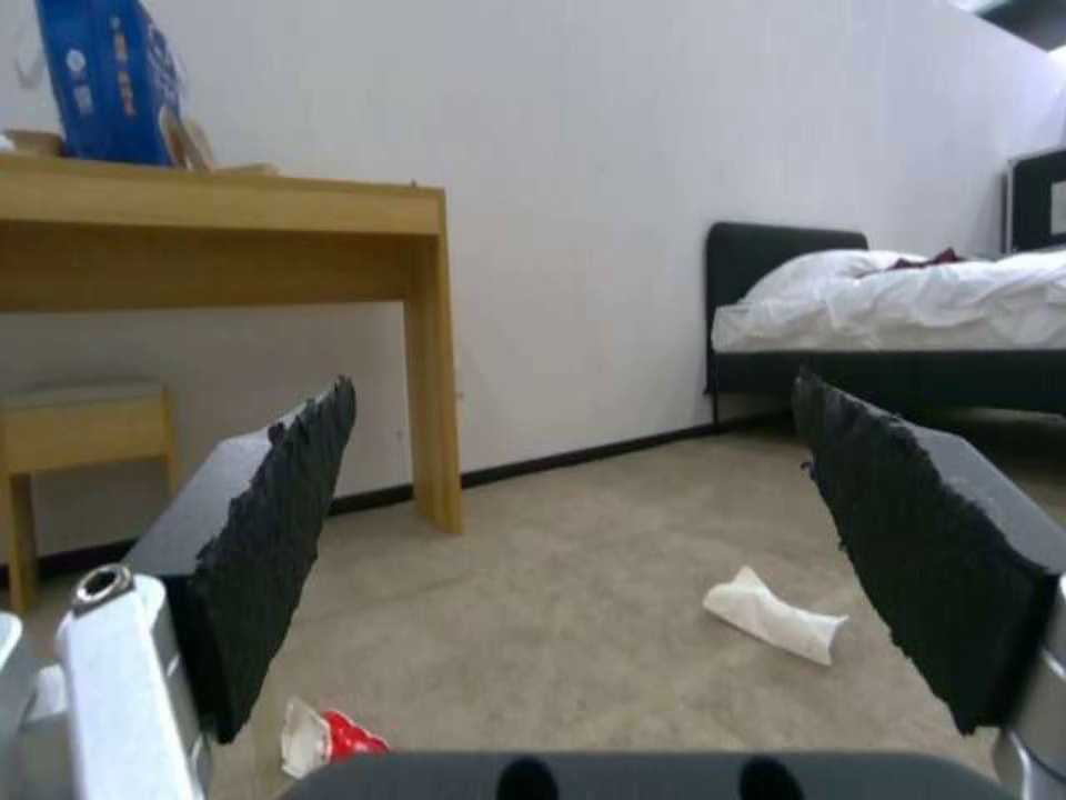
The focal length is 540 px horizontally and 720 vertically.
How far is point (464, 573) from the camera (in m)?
1.36
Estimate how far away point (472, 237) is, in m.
2.12
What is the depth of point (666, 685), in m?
0.88
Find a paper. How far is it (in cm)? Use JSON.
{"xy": [742, 601], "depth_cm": 103.2}
